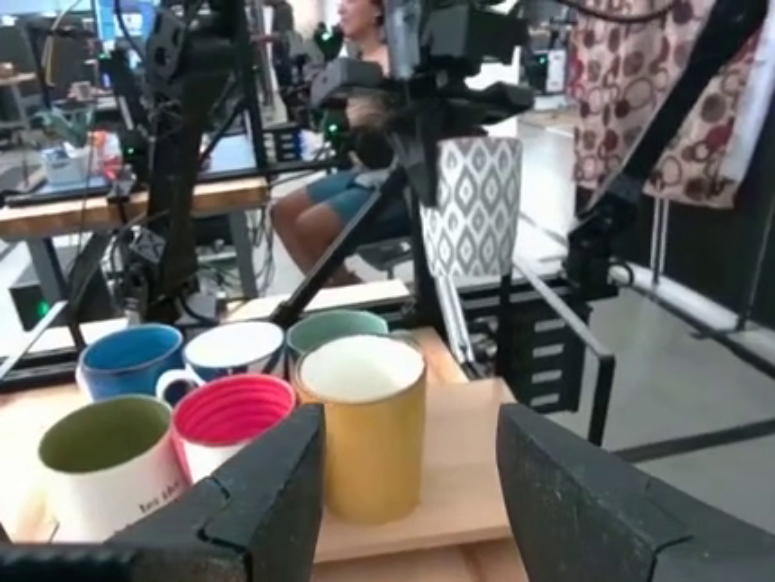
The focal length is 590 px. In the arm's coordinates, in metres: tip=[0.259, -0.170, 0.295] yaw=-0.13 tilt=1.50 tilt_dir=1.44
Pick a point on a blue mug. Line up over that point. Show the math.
Blue mug: pixel (240, 348)
Where the gripper would land: below the image
Error right in the image ≈ -0.121 m
Error up in the image ≈ 0.339 m
Image right, in the arm's axes = (cos(yaw), sin(yaw)) = (cos(-0.13), sin(-0.13)) = (0.992, -0.130)
Image up, in the arm's axes = (-sin(yaw), cos(yaw)) = (0.130, 0.992)
Move = error right × image right + error up × image up = -0.121 × (0.992, -0.130) + 0.339 × (0.130, 0.992) = (-0.076, 0.352) m
Goal = tip + move = (0.259, -0.170) + (-0.076, 0.352) = (0.183, 0.182) m
Length of the move = √((-0.076)² + 0.352²) = 0.360 m
Lined up to begin with (within 0.02 m)? 0.360 ≥ 0.02, so no
